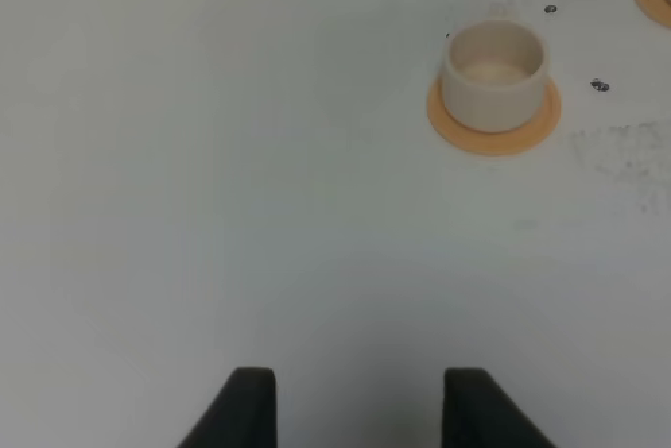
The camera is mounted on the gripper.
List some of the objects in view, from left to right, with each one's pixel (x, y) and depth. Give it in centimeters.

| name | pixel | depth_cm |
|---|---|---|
| beige cup | [495, 73] | 45.1 |
| round orange coaster | [520, 139] | 43.4 |

